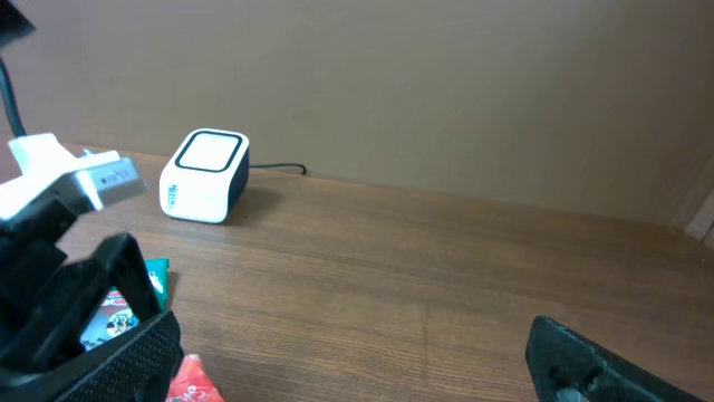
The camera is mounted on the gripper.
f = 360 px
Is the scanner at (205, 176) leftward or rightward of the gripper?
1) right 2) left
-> 2
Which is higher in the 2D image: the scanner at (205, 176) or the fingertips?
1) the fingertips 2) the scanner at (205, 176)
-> 2
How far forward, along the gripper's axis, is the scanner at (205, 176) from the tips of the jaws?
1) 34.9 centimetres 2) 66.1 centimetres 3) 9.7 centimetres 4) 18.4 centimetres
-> 1
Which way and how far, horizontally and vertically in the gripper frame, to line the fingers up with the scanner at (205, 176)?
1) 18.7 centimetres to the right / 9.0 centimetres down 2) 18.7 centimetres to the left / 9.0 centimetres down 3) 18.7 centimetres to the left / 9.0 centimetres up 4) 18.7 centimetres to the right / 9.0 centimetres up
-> 2
